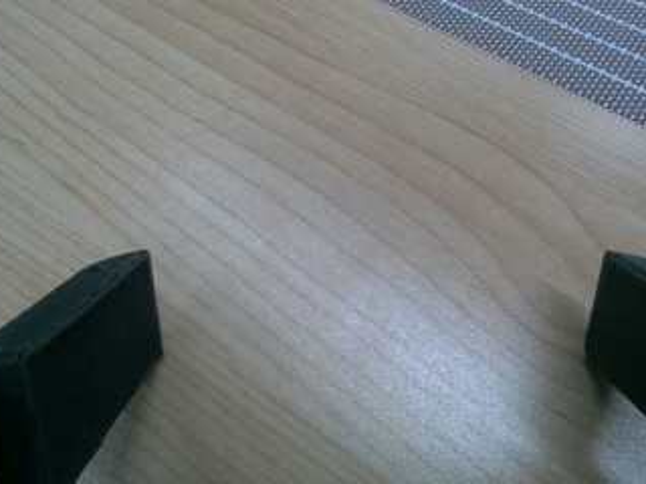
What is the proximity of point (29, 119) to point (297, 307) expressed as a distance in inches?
3.82

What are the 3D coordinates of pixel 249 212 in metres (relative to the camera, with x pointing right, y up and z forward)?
(-0.019, 0.007, 0.112)

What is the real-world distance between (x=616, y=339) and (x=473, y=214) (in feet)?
0.144

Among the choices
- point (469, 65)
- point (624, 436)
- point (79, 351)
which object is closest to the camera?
point (79, 351)

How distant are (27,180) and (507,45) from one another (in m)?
0.145

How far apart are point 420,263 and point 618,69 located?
92 millimetres

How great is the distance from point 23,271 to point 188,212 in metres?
0.041

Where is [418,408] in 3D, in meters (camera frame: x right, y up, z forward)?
(0.020, -0.034, 0.090)

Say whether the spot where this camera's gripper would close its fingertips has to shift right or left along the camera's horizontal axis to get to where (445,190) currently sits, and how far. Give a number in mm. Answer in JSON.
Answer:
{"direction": "right", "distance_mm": 20}

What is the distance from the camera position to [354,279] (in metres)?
0.103

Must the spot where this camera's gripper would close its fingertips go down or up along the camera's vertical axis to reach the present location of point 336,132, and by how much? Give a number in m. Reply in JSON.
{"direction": "up", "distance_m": 0.037}

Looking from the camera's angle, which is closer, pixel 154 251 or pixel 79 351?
pixel 79 351

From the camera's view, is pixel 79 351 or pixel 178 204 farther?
pixel 178 204

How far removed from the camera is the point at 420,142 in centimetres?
12.0

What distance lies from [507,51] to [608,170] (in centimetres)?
4.9

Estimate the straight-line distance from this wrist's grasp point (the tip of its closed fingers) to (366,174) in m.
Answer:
0.025

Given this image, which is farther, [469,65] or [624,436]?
[469,65]

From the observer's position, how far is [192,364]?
0.095 metres

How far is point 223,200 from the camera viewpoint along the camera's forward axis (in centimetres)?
11.3

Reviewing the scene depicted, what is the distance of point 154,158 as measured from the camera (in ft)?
0.393

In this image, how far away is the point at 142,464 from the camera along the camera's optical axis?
8.7cm

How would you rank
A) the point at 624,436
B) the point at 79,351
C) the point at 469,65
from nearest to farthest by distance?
the point at 79,351, the point at 624,436, the point at 469,65

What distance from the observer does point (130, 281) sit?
0.247ft

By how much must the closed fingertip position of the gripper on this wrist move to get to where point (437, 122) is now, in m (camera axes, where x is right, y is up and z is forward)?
(0.021, 0.040, 0.011)

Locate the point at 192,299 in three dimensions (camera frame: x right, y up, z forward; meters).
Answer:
(-0.030, -0.013, 0.102)

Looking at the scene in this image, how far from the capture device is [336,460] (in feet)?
0.284

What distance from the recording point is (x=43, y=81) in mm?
133
